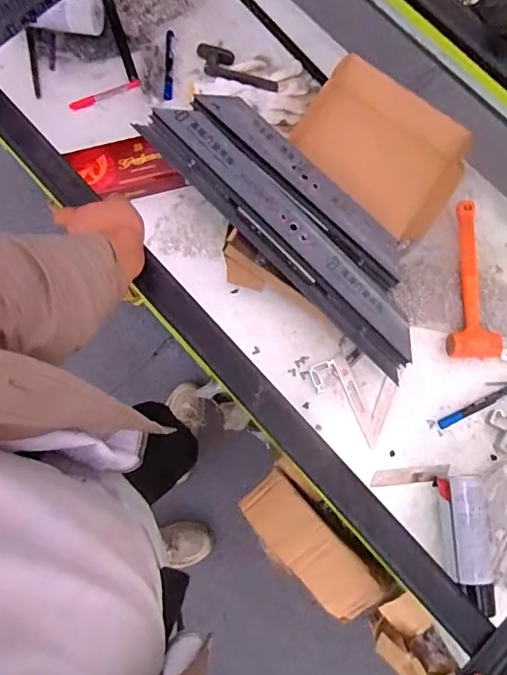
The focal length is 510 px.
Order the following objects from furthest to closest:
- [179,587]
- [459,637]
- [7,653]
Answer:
[459,637] → [179,587] → [7,653]

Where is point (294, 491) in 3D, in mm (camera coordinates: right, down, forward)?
(94, 354, 1180)

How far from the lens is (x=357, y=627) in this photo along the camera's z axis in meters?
1.231

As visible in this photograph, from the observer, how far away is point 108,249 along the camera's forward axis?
53.0 cm

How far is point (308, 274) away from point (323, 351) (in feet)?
0.512

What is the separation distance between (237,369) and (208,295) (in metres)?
0.310

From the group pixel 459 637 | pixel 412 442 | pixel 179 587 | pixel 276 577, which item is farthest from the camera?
pixel 276 577

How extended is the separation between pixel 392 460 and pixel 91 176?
69.8 centimetres

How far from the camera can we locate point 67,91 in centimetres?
96.4

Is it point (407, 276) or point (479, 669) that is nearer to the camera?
point (479, 669)

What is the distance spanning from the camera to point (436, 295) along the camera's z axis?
2.853 feet

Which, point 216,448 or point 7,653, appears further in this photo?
point 216,448

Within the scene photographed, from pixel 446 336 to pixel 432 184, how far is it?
25.2 cm

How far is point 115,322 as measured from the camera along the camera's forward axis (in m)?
1.497

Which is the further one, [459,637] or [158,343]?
[158,343]

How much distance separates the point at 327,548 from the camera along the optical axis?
116.9 centimetres

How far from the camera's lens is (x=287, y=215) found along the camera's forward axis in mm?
774

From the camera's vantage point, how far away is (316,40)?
3.422 ft

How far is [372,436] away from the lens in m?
0.851

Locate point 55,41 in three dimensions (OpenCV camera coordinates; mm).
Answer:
(-366, -549, 951)

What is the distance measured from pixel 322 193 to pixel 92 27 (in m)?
0.562

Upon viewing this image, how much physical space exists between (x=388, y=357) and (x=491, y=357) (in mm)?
202

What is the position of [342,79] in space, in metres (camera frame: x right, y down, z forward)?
(0.141, -0.407, 0.809)
